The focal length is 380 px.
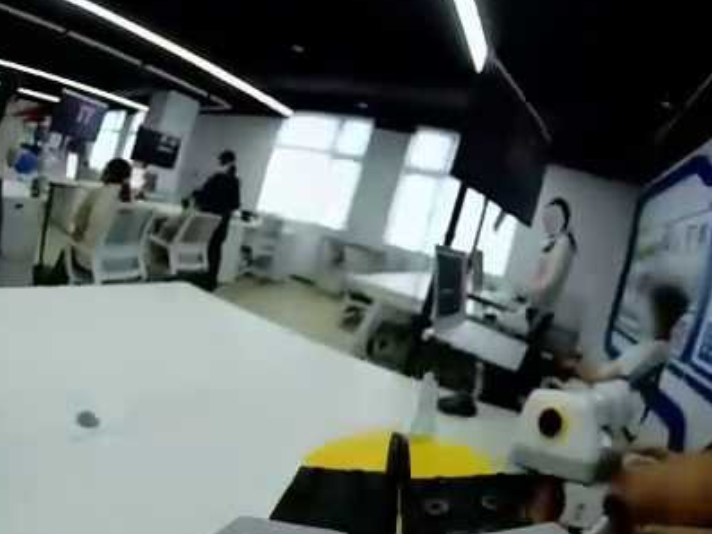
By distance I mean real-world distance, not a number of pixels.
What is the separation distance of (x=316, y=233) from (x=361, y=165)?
3.534ft

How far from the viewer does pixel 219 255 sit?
358.0 centimetres

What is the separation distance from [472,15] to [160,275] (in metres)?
3.008

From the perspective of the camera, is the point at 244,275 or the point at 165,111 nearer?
the point at 244,275

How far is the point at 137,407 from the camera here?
1.626 ft

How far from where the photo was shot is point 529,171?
1.130m

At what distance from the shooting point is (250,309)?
3492mm

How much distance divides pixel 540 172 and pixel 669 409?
1.762 m

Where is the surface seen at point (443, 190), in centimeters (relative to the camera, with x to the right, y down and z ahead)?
(107.3, -93.7, 452.3)

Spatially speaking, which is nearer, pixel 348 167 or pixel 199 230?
pixel 199 230

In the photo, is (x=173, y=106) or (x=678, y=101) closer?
(x=678, y=101)

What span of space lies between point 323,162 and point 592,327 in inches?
158.52

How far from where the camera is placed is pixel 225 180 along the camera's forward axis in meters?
3.416

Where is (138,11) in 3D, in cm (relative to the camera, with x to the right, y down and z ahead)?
(-244.0, -265.6, 287.9)

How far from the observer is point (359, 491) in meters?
0.073

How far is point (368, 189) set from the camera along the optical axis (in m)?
4.858

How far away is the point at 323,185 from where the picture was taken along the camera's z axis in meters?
5.066
